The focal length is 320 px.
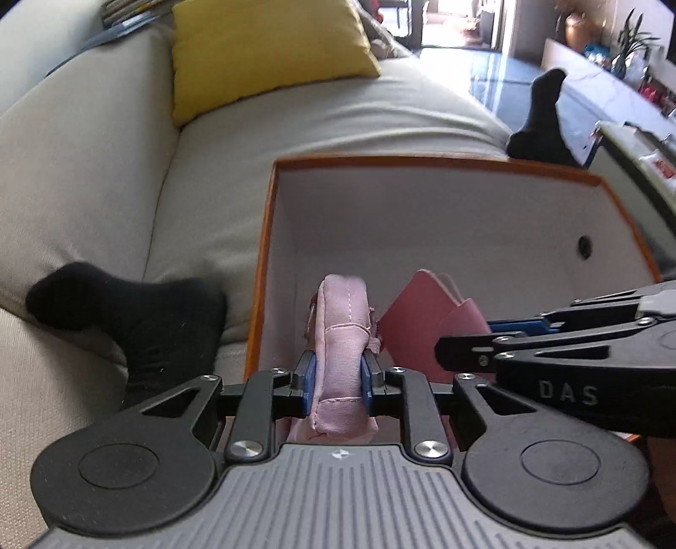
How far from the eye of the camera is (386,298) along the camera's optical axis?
0.281m

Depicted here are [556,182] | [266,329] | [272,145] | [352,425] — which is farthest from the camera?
[272,145]

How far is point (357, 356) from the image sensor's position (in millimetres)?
142

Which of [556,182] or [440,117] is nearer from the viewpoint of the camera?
[556,182]

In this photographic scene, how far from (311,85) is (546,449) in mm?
668

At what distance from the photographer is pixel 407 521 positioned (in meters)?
0.041

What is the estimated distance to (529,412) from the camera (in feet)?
0.229

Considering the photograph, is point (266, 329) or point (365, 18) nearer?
point (266, 329)

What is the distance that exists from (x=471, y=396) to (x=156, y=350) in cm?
24.1

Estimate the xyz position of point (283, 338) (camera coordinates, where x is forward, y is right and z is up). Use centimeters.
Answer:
(22.3, -4.4, -4.1)

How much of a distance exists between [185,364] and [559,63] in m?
2.629

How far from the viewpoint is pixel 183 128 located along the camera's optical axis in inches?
21.96

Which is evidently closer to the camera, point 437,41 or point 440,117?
point 440,117

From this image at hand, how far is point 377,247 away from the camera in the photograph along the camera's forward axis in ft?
1.001

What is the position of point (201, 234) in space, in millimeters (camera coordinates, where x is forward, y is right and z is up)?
(347, -171, 56)

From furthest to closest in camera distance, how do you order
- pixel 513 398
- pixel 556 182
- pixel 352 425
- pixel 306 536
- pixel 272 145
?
pixel 272 145 → pixel 556 182 → pixel 352 425 → pixel 513 398 → pixel 306 536

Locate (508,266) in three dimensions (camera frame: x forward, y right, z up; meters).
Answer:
(0.291, 0.170, 0.015)

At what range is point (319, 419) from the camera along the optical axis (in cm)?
12.2

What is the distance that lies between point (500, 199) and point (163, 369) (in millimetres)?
315

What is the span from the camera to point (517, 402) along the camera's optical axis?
0.075m

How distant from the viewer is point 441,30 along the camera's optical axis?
2.002 m

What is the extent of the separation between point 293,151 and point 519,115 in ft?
4.853

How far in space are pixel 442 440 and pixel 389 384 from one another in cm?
4.0
